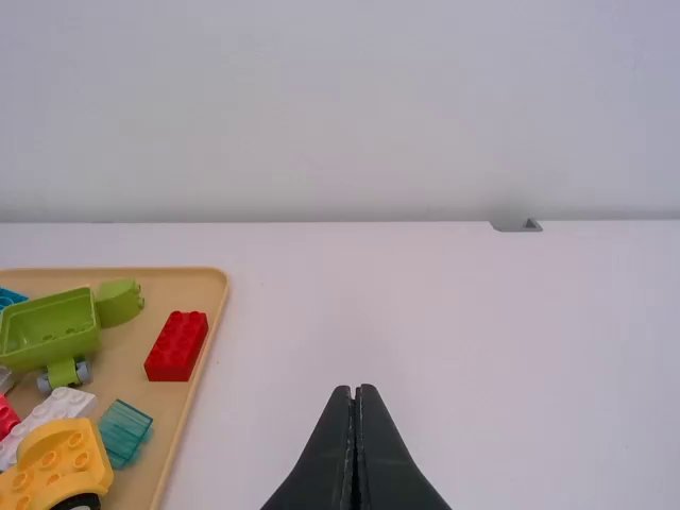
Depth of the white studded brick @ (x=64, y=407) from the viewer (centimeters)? about 29.7 cm
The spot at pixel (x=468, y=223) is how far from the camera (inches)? about 22.4 in
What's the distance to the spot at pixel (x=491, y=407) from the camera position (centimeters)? about 31.7 cm
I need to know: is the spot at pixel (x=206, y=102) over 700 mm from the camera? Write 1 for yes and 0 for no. 0
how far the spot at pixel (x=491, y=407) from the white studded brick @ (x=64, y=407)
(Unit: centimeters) about 31.6 cm
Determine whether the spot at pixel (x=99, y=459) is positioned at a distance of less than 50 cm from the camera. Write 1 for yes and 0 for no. 1
